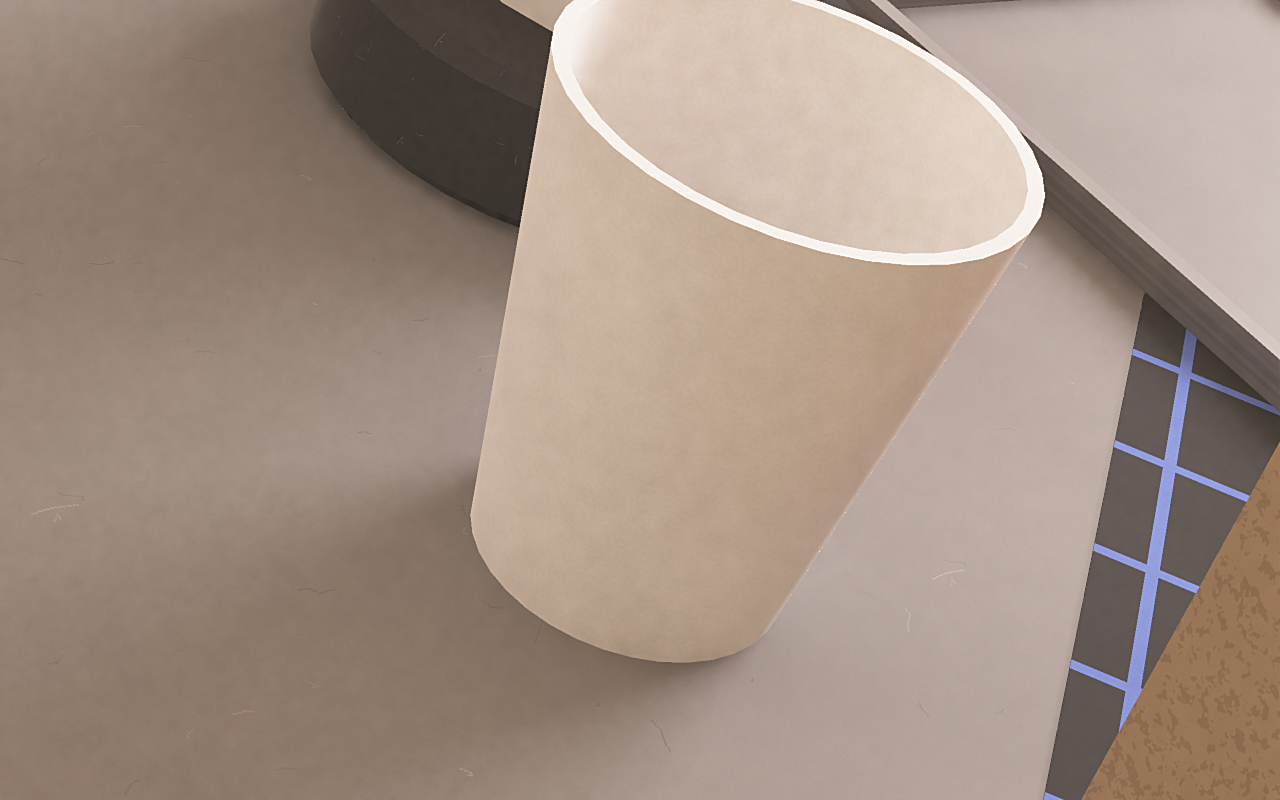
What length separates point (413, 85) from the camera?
0.582 meters

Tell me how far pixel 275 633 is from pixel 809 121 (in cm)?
13.5

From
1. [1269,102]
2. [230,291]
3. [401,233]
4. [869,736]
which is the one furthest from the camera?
[1269,102]

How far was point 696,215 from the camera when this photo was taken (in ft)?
1.390

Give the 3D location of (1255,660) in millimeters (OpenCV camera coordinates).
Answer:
(67, 28, 298)

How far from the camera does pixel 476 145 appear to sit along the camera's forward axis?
58.0 centimetres

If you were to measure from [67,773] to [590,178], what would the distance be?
0.124m

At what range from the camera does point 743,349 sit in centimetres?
43.7

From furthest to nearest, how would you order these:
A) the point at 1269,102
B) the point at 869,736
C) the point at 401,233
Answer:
1. the point at 1269,102
2. the point at 401,233
3. the point at 869,736

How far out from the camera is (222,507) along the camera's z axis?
48.6cm

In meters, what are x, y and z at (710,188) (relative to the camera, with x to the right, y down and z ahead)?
(0.013, -0.039, 0.507)

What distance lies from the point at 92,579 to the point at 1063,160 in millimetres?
303

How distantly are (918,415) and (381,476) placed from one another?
130 millimetres

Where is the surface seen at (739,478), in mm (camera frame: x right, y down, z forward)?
(17, 13, 457)

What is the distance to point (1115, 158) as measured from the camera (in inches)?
27.54

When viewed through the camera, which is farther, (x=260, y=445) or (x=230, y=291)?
(x=230, y=291)

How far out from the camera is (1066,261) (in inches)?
25.78

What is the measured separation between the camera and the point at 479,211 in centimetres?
59.2

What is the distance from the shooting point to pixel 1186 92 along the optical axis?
746 mm

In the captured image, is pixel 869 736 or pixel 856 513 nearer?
pixel 869 736

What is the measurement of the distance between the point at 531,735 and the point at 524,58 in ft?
0.569
